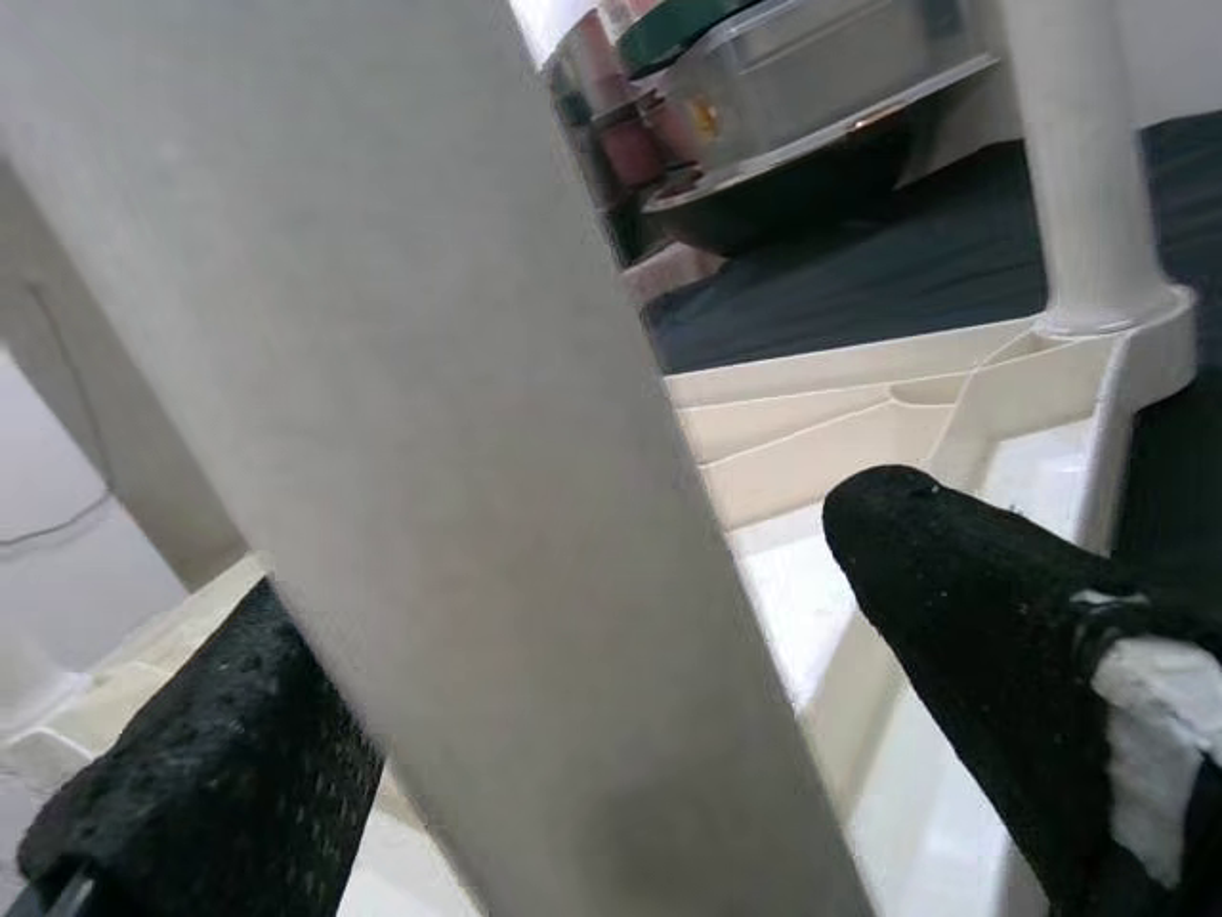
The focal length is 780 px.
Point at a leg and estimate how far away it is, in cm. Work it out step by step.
Position in the image: (442, 442)
Edge pixels: (246, 537), (653, 368)
Size in the image = √((653 - 246)² + (537 - 368)²) = 441 px
Real size ≈ 3.6 cm
Distance from the camera = focal length × real size / size in the image = 780 × 3.6 / 441 = 6.4 cm
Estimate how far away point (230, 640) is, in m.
0.069
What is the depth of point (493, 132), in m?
0.056
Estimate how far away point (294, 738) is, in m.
0.065
